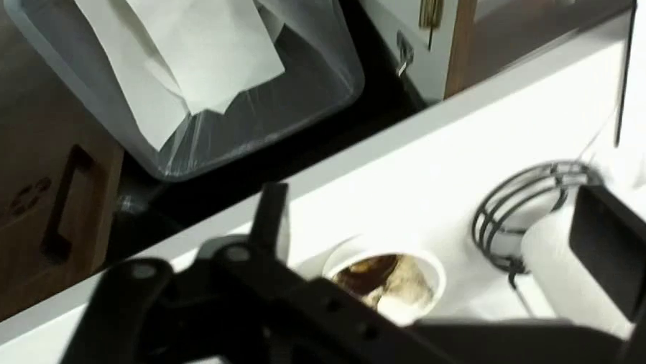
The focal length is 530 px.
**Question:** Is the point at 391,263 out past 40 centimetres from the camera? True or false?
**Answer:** True

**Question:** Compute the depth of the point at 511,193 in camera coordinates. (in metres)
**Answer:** About 0.580 metres

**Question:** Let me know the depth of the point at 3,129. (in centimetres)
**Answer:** About 113.1 centimetres

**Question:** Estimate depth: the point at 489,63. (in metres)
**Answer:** About 0.547 metres

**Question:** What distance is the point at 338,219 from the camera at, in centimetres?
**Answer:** About 57.1 centimetres

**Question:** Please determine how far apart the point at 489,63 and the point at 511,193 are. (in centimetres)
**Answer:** About 14.5 centimetres

